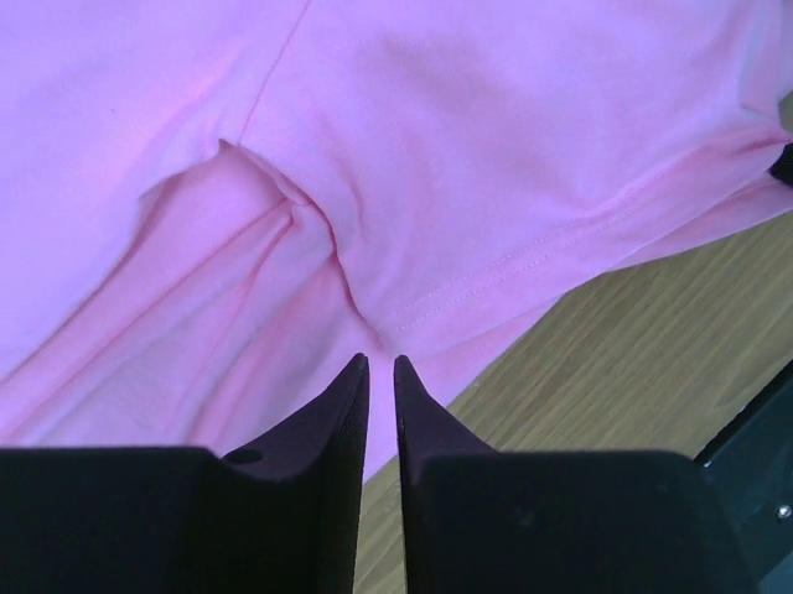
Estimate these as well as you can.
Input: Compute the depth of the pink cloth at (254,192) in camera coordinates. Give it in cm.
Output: 15.6 centimeters
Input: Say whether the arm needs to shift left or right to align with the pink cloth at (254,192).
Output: left
